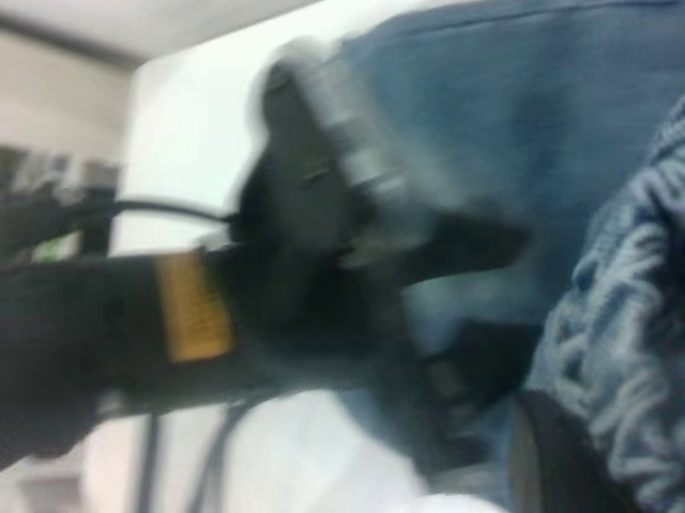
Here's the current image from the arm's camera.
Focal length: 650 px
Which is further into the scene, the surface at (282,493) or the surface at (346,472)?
The surface at (282,493) is the more distant one.
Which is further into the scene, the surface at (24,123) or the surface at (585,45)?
The surface at (24,123) is the more distant one.
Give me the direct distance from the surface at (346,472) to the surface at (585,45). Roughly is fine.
roughly 27 centimeters
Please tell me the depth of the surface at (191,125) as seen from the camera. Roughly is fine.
Roughly 65 centimeters from the viewpoint.
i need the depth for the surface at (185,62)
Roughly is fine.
About 68 centimeters from the camera.
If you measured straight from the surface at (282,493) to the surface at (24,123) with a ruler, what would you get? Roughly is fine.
Roughly 68 centimeters in a straight line.
